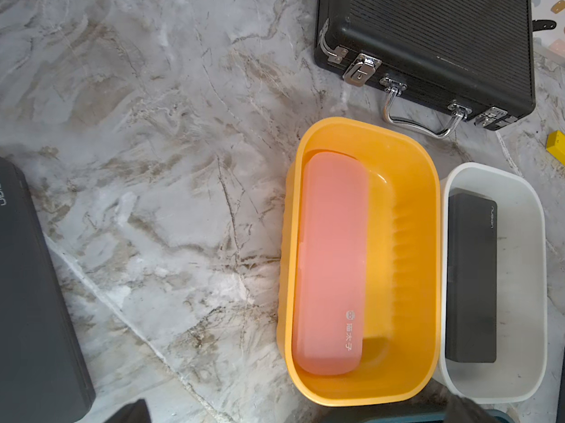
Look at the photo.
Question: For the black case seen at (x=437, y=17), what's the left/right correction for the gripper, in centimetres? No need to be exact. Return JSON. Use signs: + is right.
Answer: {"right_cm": 16}

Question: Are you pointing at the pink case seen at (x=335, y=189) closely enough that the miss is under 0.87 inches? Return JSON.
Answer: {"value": false}

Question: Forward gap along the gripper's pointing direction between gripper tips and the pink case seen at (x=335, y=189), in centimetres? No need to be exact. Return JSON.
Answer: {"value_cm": 25}

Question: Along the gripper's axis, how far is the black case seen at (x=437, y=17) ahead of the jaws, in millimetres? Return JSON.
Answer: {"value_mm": 357}

